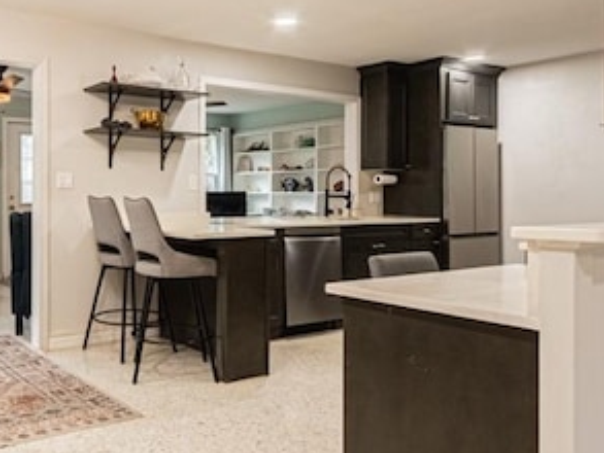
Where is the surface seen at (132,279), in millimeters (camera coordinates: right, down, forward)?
(-1185, 369, 4193)

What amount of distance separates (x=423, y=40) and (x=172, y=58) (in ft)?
6.37

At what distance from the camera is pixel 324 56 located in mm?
5481

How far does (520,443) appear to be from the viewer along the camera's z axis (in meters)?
1.58

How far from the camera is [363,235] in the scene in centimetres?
526

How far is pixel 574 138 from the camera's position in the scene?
5.99 metres

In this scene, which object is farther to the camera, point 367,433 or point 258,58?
point 258,58

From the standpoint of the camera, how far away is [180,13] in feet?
13.0

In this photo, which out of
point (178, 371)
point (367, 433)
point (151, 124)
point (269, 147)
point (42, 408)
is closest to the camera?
point (367, 433)

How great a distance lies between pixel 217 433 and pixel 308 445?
0.40 metres

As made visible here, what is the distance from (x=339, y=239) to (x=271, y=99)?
9.87ft

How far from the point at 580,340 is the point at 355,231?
370cm

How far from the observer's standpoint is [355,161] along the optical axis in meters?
6.02

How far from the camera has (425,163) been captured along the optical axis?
582cm

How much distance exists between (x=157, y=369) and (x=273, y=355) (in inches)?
33.1

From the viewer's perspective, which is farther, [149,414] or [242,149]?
[242,149]

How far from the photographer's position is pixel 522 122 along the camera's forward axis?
20.7 feet

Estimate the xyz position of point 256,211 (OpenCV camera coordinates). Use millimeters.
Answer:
(-692, -226, 8985)

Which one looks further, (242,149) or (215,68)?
(242,149)

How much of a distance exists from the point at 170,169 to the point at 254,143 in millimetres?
4353

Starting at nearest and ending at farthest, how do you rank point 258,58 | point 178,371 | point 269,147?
point 178,371 < point 258,58 < point 269,147

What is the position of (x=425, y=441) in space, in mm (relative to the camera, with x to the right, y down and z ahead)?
(314, 576, 1775)

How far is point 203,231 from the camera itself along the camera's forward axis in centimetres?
375
